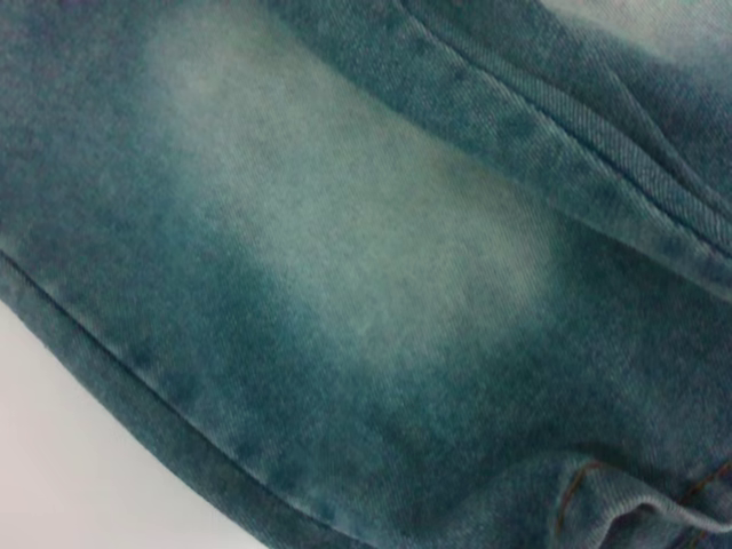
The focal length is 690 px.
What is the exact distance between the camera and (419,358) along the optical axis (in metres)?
0.215

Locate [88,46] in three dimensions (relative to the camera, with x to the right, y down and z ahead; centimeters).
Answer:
(-11.0, -8.9, 26.9)

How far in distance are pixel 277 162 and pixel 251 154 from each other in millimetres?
11

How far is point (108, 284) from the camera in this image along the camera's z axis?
9.68 inches

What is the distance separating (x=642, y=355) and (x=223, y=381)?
0.130m

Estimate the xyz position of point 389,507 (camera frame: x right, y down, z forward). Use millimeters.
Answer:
(5, 69, 208)

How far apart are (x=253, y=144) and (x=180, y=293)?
0.190ft

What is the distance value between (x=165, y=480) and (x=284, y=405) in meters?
0.046

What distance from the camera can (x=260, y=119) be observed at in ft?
0.808

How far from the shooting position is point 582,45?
0.192 metres

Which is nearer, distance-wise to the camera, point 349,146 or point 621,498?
point 621,498

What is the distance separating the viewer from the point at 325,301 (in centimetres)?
22.7

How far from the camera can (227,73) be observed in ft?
0.829

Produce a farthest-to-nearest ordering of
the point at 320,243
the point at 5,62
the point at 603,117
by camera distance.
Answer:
the point at 5,62, the point at 320,243, the point at 603,117

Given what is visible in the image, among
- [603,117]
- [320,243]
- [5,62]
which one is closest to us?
[603,117]

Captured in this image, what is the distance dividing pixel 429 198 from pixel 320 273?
0.044 metres

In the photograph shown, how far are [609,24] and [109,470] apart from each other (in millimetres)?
214

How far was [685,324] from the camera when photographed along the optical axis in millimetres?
199

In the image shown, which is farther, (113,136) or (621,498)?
(113,136)

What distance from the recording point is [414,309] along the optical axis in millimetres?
219

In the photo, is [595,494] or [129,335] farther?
[129,335]

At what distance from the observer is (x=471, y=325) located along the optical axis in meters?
0.214

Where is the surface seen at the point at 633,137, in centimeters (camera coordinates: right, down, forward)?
(6.7, -3.6, 18.1)
